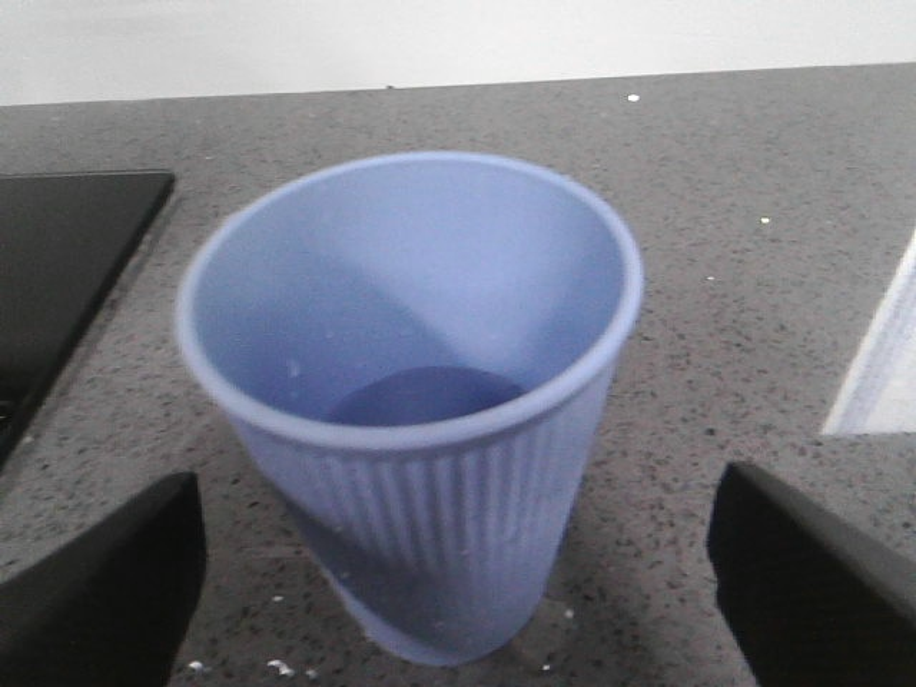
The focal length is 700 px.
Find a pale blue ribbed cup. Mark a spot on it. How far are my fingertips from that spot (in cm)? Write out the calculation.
Where the fingertips would meet: pixel (467, 518), depth ≈ 11.7 cm
Pale blue ribbed cup: pixel (405, 325), depth ≈ 17.2 cm
Ahead = object depth - fingertip depth = 17.2 - 11.7 = 5.5 cm
Right of the fingertips ≈ -1.5 cm
Down from the fingertips ≈ -3.3 cm
Total distance = sqrt(ahead^2 + right^2 + down^2) = sqrt(5.5^2 + (-1.5)^2 + (-3.3)^2) = 6.6 cm
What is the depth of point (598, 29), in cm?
42.9
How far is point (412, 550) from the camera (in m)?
0.12
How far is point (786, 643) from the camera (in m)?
0.10
